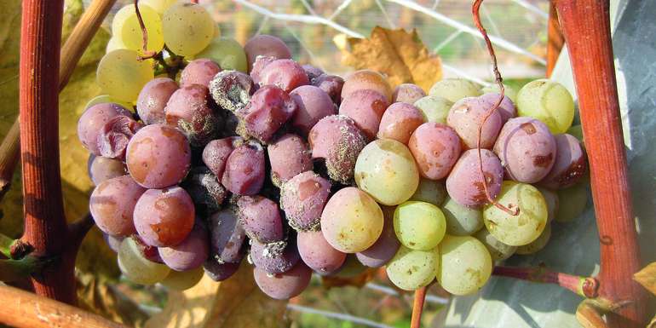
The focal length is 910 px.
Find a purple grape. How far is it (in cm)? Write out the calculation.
Location: (526, 149)
Edges: (517, 117), (534, 181)
Size in the image = sqrt((534 - 517)^2 + (181 - 117)^2) = 66 px
Physical size ≈ 1.5 cm
Depth = focal length * physical size / size in the image = 910 * 1.5 / 66 = 20.7 cm
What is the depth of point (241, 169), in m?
0.21
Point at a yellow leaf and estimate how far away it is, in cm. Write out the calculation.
Location: (395, 57)
Edges: (348, 43), (441, 71)
Size in the image = sqrt((441 - 348)^2 + (71 - 43)^2) = 97 px
Physical size ≈ 3.5 cm
Depth = focal length * physical size / size in the image = 910 * 3.5 / 97 = 32.8 cm
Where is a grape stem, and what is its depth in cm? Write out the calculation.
Location: (552, 278)
Edges: (494, 267), (598, 288)
Size in the image = sqrt((598 - 494)^2 + (288 - 267)^2) = 106 px
Physical size ≈ 2.6 cm
Depth = focal length * physical size / size in the image = 910 * 2.6 / 106 = 22.3 cm
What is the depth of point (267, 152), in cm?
21.3
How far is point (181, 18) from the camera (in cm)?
22.8
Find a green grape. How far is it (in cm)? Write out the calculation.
Location: (519, 221)
Edges: (500, 240), (534, 187)
Size in the image = sqrt((534 - 500)^2 + (240 - 187)^2) = 63 px
Physical size ≈ 1.4 cm
Depth = focal length * physical size / size in the image = 910 * 1.4 / 63 = 20.2 cm
